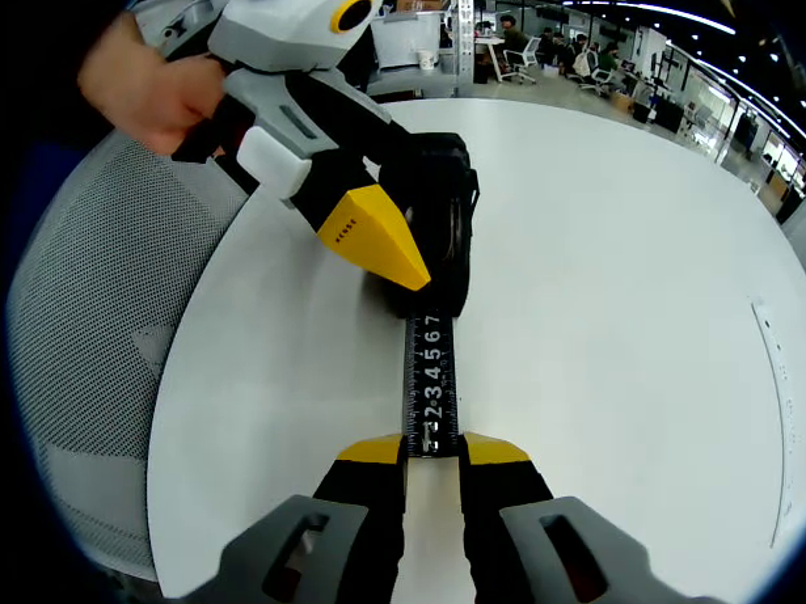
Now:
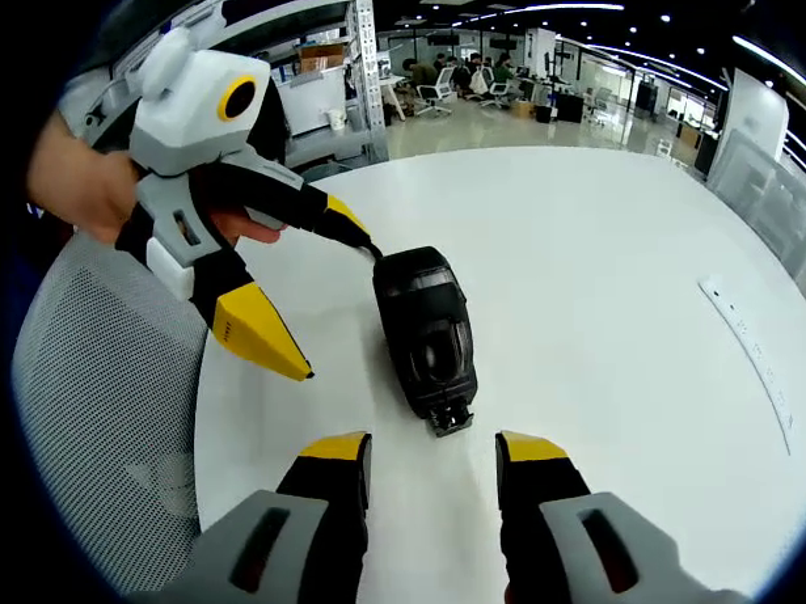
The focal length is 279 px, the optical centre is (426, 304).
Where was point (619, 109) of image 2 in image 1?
[717, 134]
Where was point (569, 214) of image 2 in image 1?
[635, 186]
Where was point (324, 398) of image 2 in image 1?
[319, 280]
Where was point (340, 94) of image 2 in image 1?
[433, 38]
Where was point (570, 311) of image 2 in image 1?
[609, 269]
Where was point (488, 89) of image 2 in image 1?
[590, 73]
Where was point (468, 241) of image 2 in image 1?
[520, 176]
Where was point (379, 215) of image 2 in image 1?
hidden
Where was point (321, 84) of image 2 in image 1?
[416, 25]
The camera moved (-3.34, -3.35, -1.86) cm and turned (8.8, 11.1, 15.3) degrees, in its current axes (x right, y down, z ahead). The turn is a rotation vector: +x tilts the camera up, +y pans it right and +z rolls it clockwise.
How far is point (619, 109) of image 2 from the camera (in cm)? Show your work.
In image 1: (717, 134)
Lens distortion: too large to triangulate
Depth by eye ~ 334.3 cm
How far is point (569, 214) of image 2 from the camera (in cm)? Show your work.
In image 1: (635, 186)
Lens distortion: too large to triangulate
Depth by eye ~ 32.0 cm
